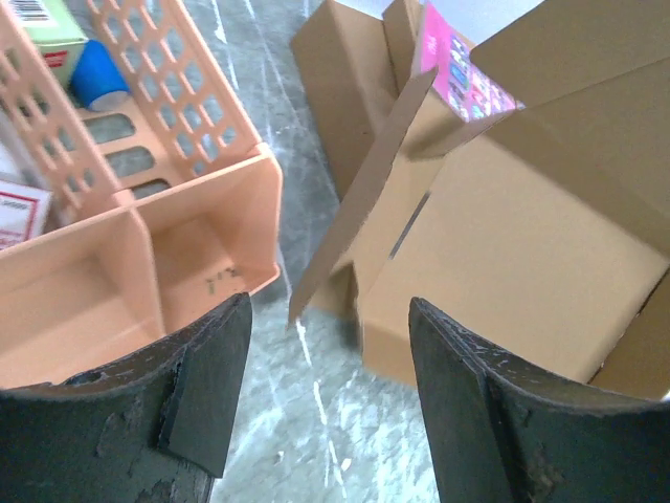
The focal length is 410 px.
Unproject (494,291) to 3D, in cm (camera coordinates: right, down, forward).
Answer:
(12.0, 2.8, 30.4)

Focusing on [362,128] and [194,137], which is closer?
[194,137]

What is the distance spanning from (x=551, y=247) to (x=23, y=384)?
0.324 m

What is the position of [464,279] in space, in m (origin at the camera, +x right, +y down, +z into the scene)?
(0.095, 0.018, 0.299)

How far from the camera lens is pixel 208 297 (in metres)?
0.265

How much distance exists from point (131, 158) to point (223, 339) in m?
0.194

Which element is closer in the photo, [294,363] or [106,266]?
[106,266]

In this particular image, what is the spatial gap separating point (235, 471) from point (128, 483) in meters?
0.207

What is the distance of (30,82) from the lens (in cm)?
16.9

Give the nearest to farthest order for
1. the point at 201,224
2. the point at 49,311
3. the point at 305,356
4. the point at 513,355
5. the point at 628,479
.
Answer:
1. the point at 628,479
2. the point at 513,355
3. the point at 49,311
4. the point at 201,224
5. the point at 305,356

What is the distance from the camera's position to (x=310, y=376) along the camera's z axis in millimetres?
301

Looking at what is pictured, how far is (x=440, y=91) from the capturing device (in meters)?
0.349

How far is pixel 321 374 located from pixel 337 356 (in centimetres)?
2.1

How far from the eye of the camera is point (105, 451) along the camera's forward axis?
2.24 inches

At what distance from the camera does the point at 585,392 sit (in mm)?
68

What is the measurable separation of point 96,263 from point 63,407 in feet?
0.595

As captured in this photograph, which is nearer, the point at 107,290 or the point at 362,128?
the point at 107,290

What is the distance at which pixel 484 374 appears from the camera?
82 millimetres

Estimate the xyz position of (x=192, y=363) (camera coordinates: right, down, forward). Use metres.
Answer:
(-0.031, 0.024, 0.089)

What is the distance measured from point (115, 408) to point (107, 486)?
0.011 m

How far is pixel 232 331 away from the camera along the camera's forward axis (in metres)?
0.122

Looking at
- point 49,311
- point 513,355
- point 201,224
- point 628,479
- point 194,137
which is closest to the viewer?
point 628,479

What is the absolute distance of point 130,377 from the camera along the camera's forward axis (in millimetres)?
75
